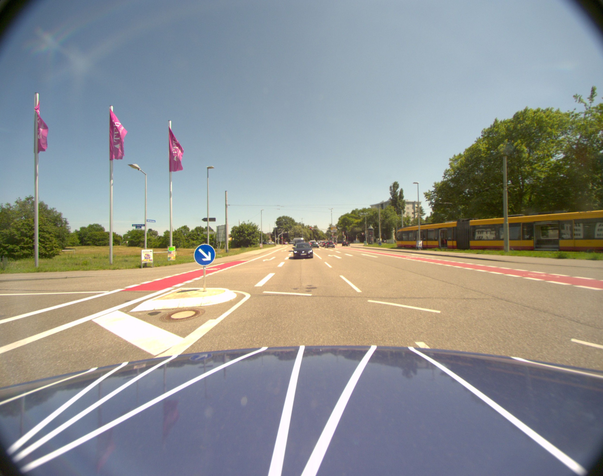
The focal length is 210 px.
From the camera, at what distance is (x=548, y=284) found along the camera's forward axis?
23.3 feet

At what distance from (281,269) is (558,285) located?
11129 mm

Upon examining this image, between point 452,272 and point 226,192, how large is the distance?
29.1m

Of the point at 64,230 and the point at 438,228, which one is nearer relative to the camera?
the point at 438,228

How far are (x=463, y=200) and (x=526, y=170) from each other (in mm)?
9346

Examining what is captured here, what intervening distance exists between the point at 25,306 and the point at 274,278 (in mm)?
7527

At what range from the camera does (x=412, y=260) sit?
15329 mm

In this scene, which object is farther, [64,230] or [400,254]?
[64,230]

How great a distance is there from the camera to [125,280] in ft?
33.1

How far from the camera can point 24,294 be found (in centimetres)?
754

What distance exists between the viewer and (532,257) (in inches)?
565

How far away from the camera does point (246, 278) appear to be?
31.7 ft

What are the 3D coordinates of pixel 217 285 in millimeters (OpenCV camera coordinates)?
(-3380, 1768, 8361)

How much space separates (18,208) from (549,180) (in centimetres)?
8529

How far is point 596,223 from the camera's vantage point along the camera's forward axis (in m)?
15.4

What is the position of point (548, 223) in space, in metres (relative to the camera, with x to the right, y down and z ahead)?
(20.50, -1.37, 17.66)

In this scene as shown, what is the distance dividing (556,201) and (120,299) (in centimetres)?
4018

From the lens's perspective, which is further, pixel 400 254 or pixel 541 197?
pixel 541 197

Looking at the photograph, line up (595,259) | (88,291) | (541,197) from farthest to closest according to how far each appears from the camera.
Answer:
(541,197)
(595,259)
(88,291)

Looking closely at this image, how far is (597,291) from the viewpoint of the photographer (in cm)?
604

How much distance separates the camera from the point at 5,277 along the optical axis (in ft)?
36.3

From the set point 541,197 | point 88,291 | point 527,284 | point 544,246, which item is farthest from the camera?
point 541,197

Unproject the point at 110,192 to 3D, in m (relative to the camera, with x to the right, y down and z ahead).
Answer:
(-14.47, -3.58, 15.92)
